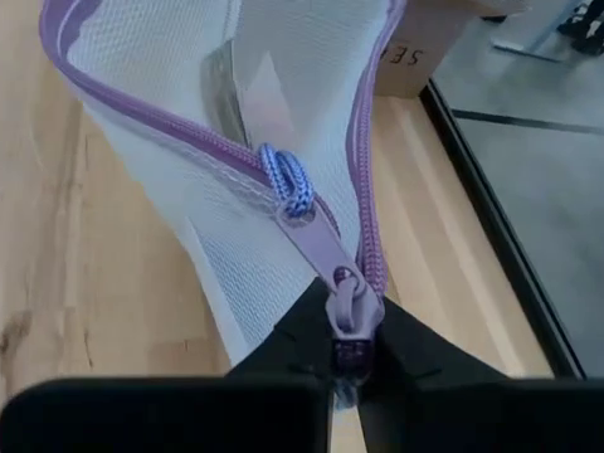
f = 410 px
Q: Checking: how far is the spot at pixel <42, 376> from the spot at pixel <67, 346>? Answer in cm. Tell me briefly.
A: About 2.2 cm, straight-line.
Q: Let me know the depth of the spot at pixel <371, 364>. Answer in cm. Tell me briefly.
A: About 7.5 cm from the camera.
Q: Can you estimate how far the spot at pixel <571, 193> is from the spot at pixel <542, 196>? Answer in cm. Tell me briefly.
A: I'd say 25.0 cm.
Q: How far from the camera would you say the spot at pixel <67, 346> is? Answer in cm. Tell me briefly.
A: Maybe 26.4 cm.
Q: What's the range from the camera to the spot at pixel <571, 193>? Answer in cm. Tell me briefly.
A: About 224.7 cm.
